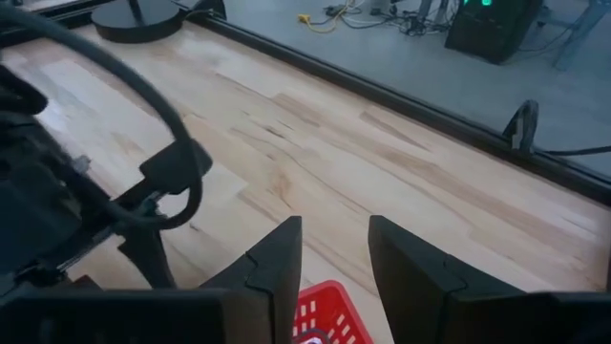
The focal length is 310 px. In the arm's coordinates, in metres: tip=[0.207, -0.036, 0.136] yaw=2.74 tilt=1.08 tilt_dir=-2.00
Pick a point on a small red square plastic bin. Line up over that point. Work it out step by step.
Small red square plastic bin: pixel (327, 319)
Going straight down, the gripper lands at: (310, 332)
Offset right in the image ≈ 0.012 m
Offset up in the image ≈ 0.008 m
Image right, in the arm's axes = (cos(yaw), sin(yaw)) = (cos(2.74), sin(2.74)) = (-0.920, 0.391)
Image up, in the arm's axes = (-sin(yaw), cos(yaw)) = (-0.391, -0.920)
Move = offset right * image right + offset up * image up = 0.012 * (-0.920, 0.391) + 0.008 * (-0.391, -0.920) = (-0.014, -0.003) m
New position = tip + move = (0.207, -0.036) + (-0.014, -0.003) = (0.193, -0.039) m
Length of the move = sqrt((-0.014)^2 + (-0.003)^2) = 0.014 m
Lined up to begin with (within 0.02 m)? 0.014 < 0.02, so yes
